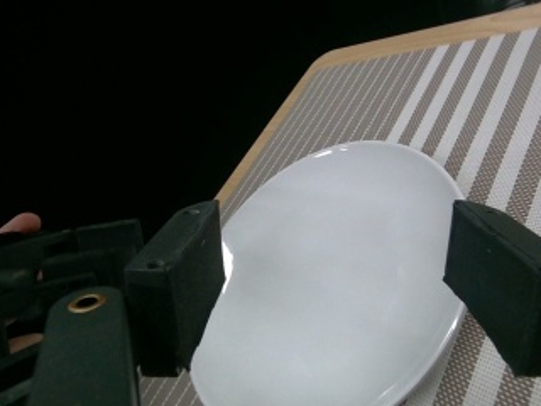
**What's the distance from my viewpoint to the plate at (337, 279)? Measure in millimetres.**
230 millimetres

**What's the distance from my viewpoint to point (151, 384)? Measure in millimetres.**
286 millimetres

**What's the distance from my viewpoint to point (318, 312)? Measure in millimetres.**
225 millimetres

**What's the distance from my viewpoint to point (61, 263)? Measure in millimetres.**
185 millimetres

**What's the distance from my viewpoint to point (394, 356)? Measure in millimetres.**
179 millimetres

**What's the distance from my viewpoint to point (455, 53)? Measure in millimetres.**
291 millimetres

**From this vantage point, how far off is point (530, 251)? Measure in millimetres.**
66 millimetres

